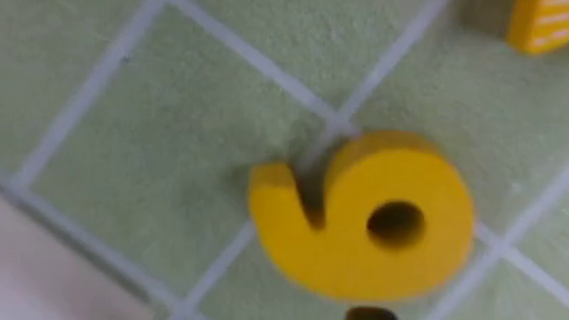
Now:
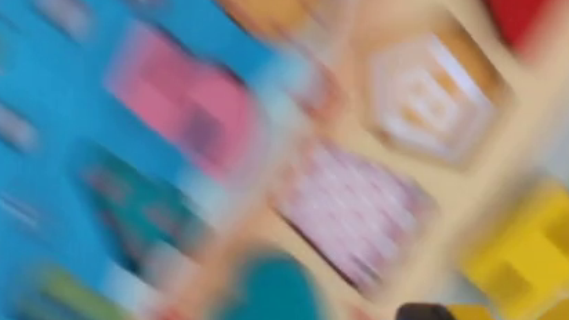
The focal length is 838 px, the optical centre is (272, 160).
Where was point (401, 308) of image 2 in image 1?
on the gripper
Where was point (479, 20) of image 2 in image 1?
out of view
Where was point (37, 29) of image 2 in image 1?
out of view
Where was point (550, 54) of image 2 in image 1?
out of view
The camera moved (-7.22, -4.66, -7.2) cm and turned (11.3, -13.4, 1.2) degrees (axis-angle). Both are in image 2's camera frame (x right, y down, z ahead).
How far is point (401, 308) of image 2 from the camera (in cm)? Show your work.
Same point in image 1: it moves with the camera, so can't triangulate
Depth by eye ≈ 11.2 cm
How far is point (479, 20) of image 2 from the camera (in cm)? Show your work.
Same point in image 1: out of view, so can't triangulate
Depth by eye ≈ 22.4 cm
